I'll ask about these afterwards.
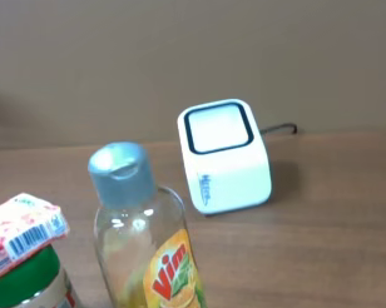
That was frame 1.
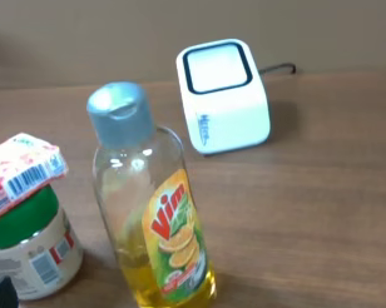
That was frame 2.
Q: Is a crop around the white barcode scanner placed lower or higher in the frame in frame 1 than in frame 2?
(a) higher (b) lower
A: b
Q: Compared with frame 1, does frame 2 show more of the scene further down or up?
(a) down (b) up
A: a
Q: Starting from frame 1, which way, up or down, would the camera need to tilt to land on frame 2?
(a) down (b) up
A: a
